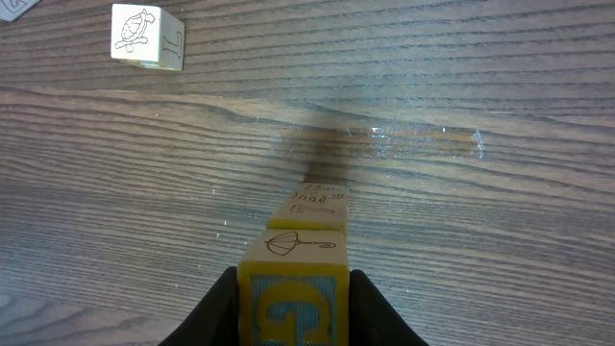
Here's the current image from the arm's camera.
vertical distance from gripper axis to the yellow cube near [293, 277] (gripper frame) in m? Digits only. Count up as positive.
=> +0.012
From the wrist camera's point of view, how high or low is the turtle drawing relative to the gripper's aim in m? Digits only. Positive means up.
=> +0.074
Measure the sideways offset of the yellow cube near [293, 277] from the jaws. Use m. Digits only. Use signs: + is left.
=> +0.003
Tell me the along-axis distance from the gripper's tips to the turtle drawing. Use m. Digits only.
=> 0.123
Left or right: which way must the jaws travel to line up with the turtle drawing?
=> left
